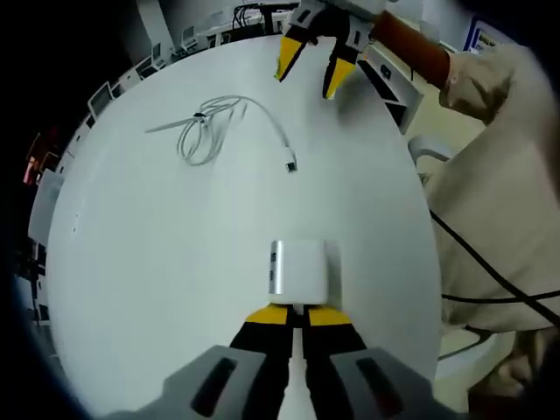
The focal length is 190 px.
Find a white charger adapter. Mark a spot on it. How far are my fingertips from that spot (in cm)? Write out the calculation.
Where the fingertips would meet: pixel (290, 286), depth ≈ 12.4 cm
White charger adapter: pixel (298, 282), depth ≈ 10.5 cm
Ahead = object depth - fingertip depth = 10.5 - 12.4 = -1.9 cm
Right of the fingertips ≈ 0.6 cm
Down from the fingertips ≈ -1.1 cm
Straight-line distance = √(ahead² + right² + down²) = √((-1.9)² + 0.6² + (-1.1)²) = 2.3 cm
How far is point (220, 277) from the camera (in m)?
0.14
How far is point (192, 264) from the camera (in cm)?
14.4
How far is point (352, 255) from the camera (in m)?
0.14
